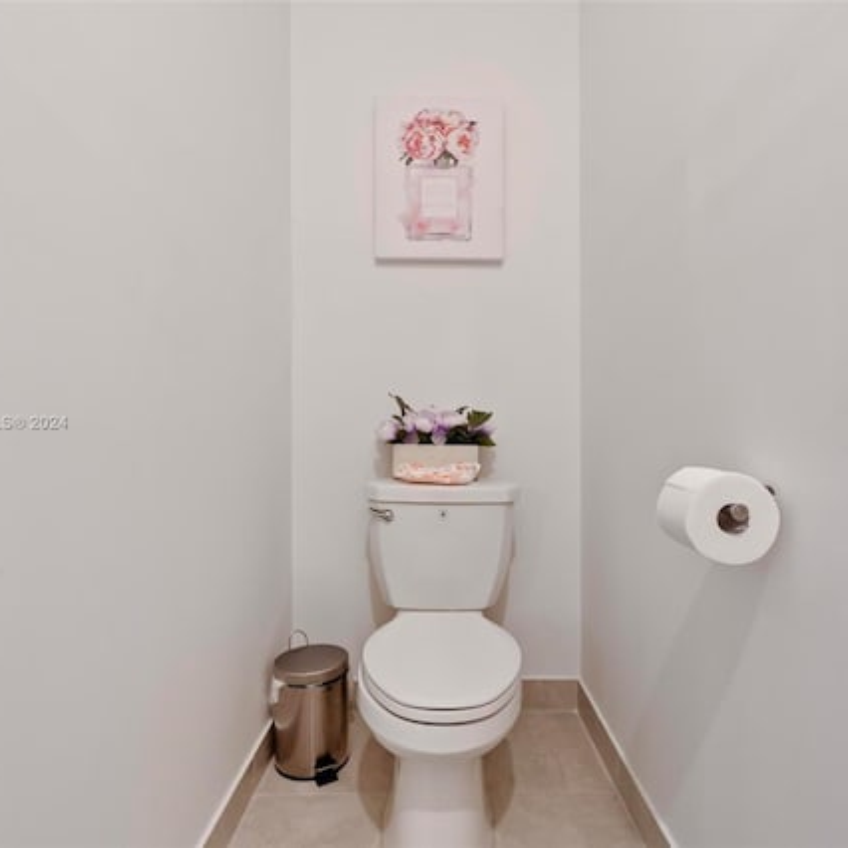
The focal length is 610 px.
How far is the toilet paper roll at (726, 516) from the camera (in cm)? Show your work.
Edges: (656, 516), (782, 516)
Physical size ≈ 16.4 cm
Apparent size = 782 - 656 = 126 px
Distance = focal length · physical size / apparent size = 610 · 16.4 / 126 = 79.4 cm
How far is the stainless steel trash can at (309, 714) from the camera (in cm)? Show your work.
Edges: (308, 642), (308, 781)
Physical size ≈ 34.0 cm
Apparent size = 781 - 642 = 139 px
Distance = focal length · physical size / apparent size = 610 · 34.0 / 139 = 149.2 cm
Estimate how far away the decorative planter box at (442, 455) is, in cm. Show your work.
Edges: (390, 457), (482, 451)
Physical size ≈ 25.4 cm
Apparent size = √((482 - 390)² + (457 - 451)²) = 92 px
Distance = focal length · physical size / apparent size = 610 · 25.4 / 92 = 168.4 cm
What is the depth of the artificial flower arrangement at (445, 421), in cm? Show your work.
Edges: (383, 425), (492, 428)
Physical size ≈ 30.7 cm
Apparent size = √((492 - 383)² + (428 - 425)²) = 109 px
Distance = focal length · physical size / apparent size = 610 · 30.7 / 109 = 171.8 cm
